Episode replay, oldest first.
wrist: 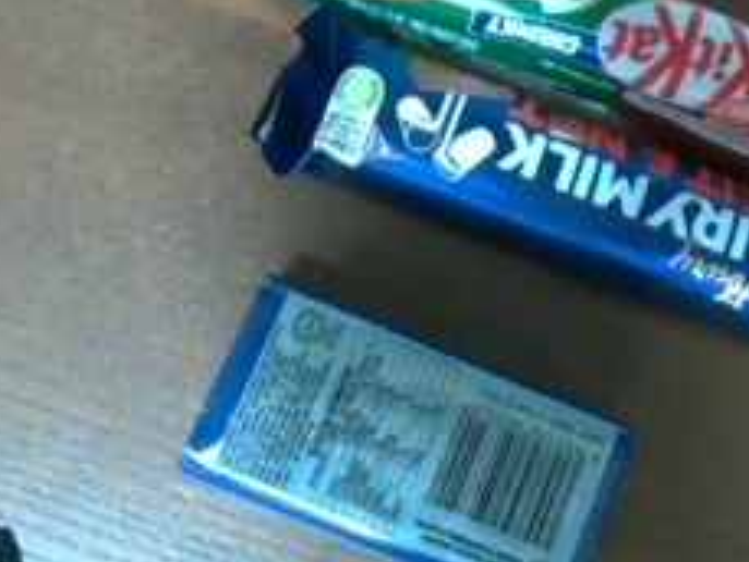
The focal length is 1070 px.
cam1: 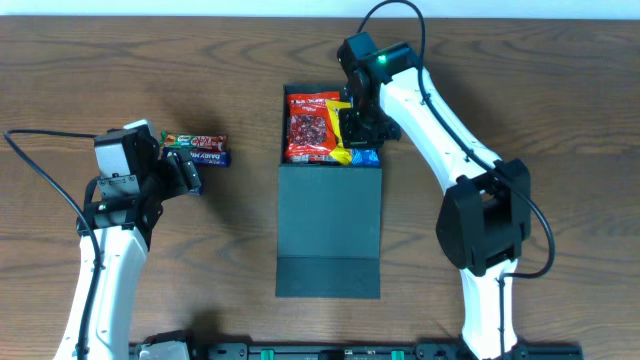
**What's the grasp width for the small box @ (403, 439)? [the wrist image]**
approximately 37 millimeters

